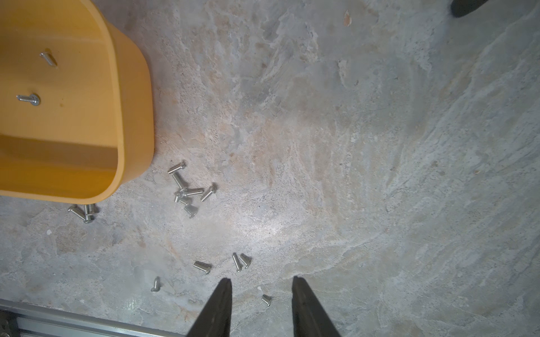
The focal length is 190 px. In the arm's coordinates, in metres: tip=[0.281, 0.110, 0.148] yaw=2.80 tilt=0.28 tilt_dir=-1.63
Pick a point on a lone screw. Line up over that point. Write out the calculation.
Lone screw: at (266, 300)
Spot straight below the gripper: (272, 199)
Offset right in the picture: about -0.008 m
Offset up in the picture: about -0.136 m
Picture right, in the arm's axes = (cos(yaw), sin(yaw)) = (cos(2.80), sin(2.80)) = (-0.942, 0.335)
Picture up, in the arm's axes = (-sin(yaw), cos(yaw)) = (-0.335, -0.942)
Move = offset right * picture right + offset up * picture up = -0.008 * (-0.942, 0.335) + (-0.136) * (-0.335, -0.942) = (0.053, 0.125) m
Goal = tip + move = (0.281, 0.110) + (0.053, 0.125) = (0.334, 0.235) m
Length of the move = sqrt(0.053^2 + 0.125^2) = 0.136 m
Lined up to begin with (within 0.02 m)? 0.136 >= 0.02, so no
